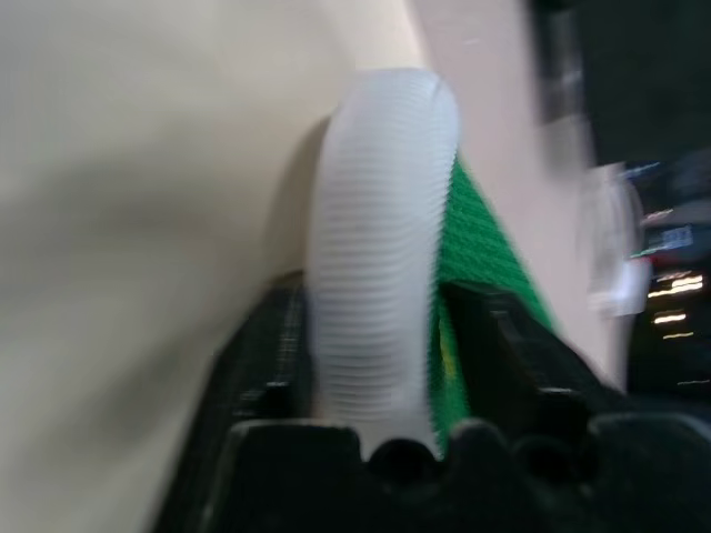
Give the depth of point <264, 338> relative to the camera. 78mm
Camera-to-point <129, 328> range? 93mm
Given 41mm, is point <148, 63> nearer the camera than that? Nope
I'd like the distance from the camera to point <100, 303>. 90mm
